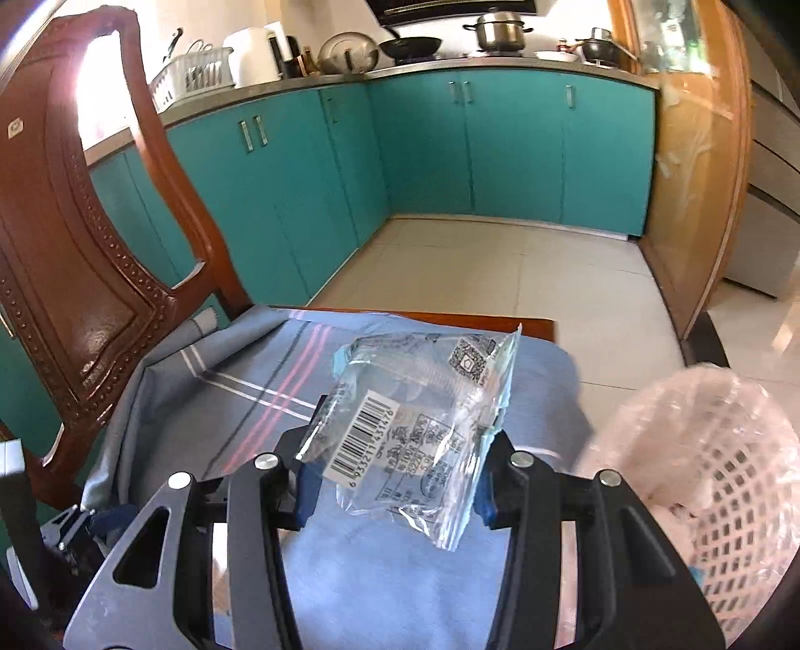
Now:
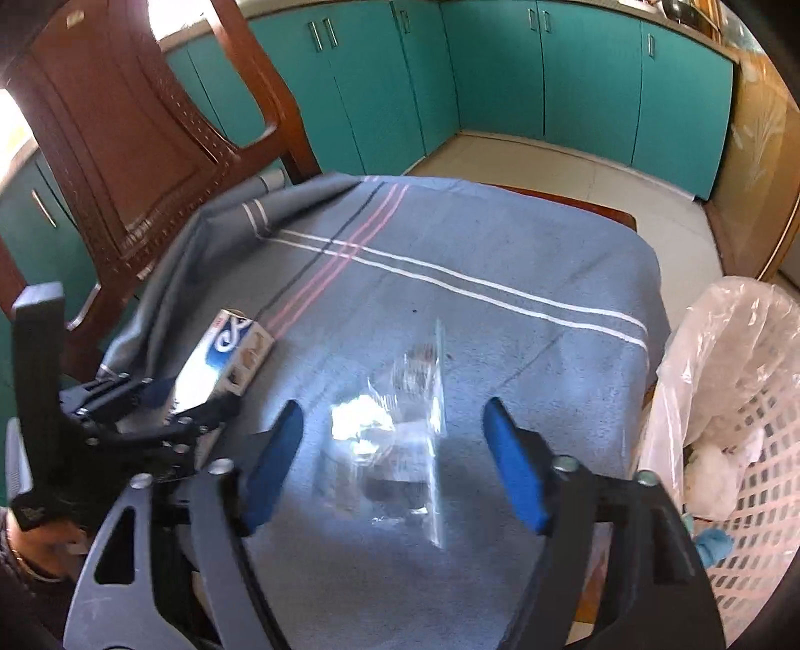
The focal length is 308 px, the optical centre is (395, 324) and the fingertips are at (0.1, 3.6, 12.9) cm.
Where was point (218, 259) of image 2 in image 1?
[166, 405]
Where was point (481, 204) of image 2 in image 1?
[399, 343]
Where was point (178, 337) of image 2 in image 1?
[142, 477]
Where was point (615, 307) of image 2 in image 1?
[525, 441]
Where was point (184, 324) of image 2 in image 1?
[145, 468]
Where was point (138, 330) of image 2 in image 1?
[107, 475]
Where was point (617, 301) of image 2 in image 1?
[528, 437]
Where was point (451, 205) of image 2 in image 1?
[368, 348]
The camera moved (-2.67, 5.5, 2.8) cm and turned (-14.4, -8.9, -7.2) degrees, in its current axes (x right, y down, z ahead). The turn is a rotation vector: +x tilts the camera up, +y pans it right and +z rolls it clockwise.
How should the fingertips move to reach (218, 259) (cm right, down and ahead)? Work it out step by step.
Match in image 1: (166, 405)
Lens distortion: too large to triangulate
Estimated depth ~ 28.5 cm
Right of the camera ~ -19.0 cm
Down from the camera ~ -7.0 cm
From the fingertips = (right, down, depth) - fingertips = (-19.0, -7.0, 28.5) - (0.1, 3.6, 12.9) = (-19.1, -10.6, 15.6) cm
Would the fingertips close on that exact spot? no
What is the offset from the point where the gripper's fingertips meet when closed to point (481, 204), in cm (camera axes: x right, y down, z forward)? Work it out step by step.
Match in image 1: (399, 343)
Lens distortion: too large to triangulate
Estimated depth ~ 24.5 cm
Right of the camera ~ 7.5 cm
Down from the camera ~ -10.4 cm
From the fingertips = (right, down, depth) - fingertips = (7.5, -10.4, 24.5) - (0.1, 3.6, 12.9) = (7.4, -14.0, 11.6) cm
Would the fingertips close on that exact spot? no
